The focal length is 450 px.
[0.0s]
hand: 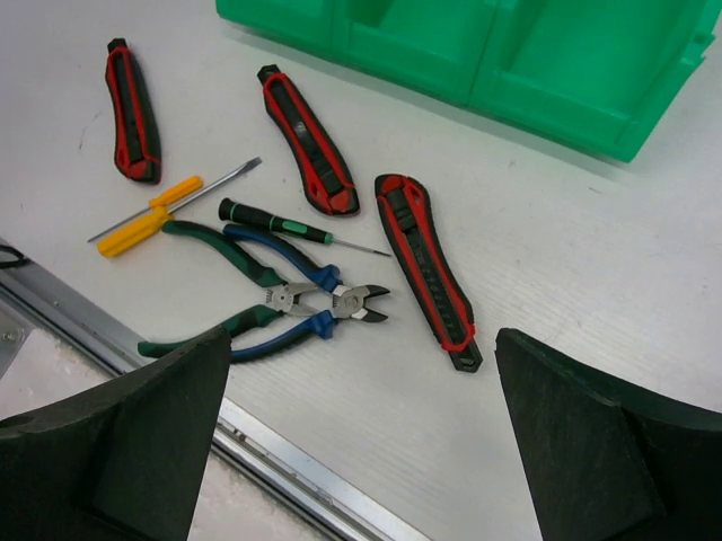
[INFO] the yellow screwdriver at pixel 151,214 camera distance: 0.38 m
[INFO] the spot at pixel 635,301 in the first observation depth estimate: 0.30 m
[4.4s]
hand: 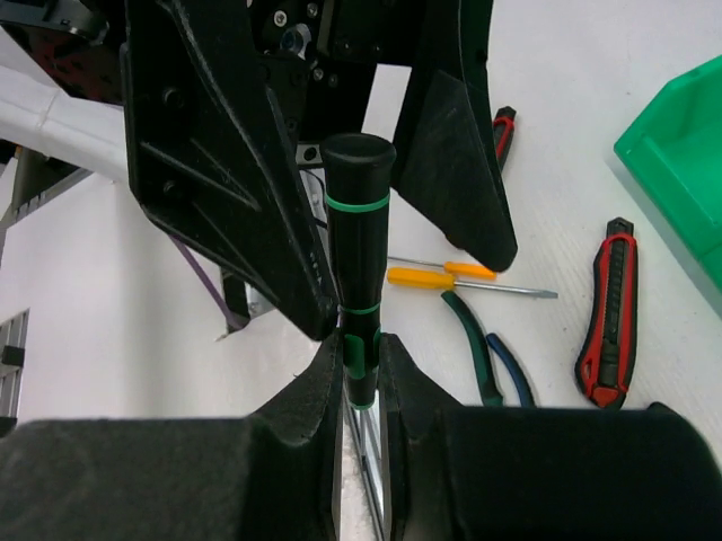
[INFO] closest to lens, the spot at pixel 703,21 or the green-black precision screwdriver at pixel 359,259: the green-black precision screwdriver at pixel 359,259
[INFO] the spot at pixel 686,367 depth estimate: 0.33 m
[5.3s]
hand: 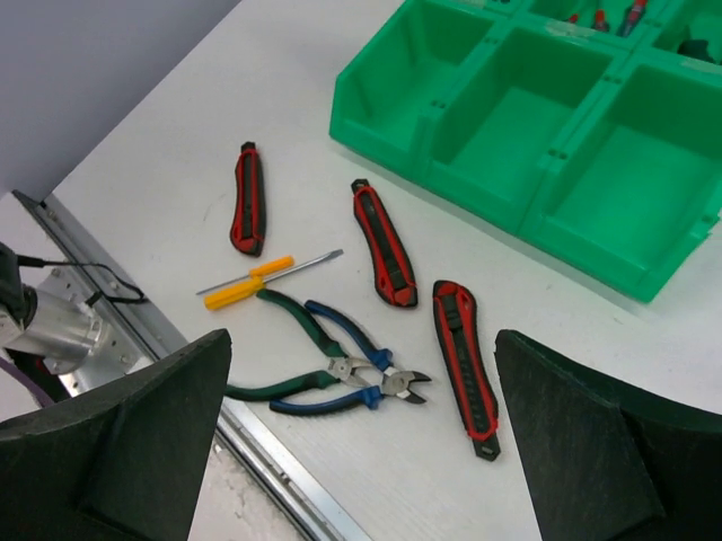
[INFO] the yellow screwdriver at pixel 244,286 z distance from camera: 0.47 m
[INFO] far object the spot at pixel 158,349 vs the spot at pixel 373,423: the spot at pixel 158,349
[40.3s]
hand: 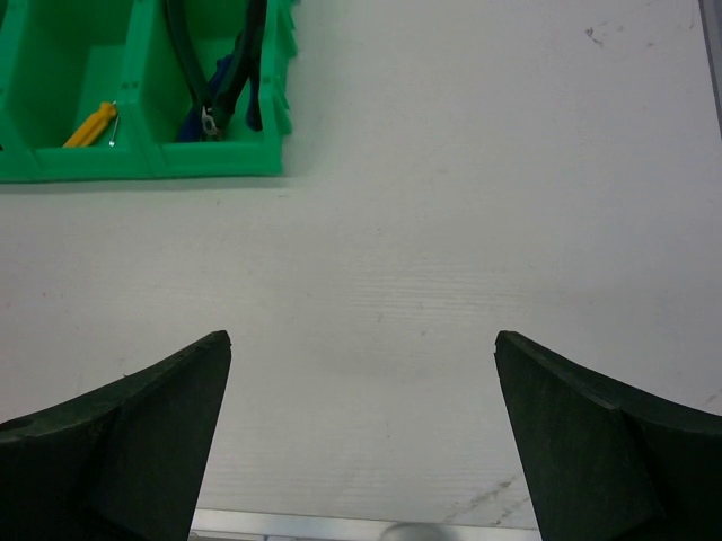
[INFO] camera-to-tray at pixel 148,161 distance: 0.39 m
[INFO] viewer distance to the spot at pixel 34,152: 0.39 m
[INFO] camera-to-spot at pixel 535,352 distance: 0.12 m
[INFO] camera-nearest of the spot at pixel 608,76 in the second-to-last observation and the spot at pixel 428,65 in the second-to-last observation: the spot at pixel 608,76 in the second-to-last observation
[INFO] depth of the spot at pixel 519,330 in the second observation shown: 0.39 m
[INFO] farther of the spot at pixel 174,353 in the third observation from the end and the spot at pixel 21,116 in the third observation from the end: the spot at pixel 174,353 in the third observation from the end
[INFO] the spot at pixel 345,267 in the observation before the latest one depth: 0.46 m
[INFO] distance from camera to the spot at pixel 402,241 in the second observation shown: 0.47 m
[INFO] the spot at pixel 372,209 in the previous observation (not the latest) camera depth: 0.46 m
